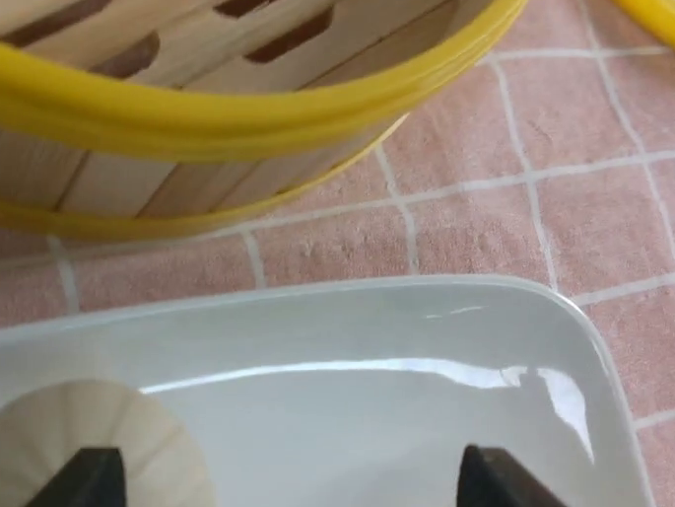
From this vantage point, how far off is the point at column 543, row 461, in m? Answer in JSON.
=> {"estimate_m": 0.239}
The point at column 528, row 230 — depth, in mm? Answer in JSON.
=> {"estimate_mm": 273}
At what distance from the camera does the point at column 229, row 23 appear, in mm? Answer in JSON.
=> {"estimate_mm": 210}
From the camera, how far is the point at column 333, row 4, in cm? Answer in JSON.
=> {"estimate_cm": 22.6}
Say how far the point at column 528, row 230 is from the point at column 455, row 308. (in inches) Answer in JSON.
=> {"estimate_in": 2.1}
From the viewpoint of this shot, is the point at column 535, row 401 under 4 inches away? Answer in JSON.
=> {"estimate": false}
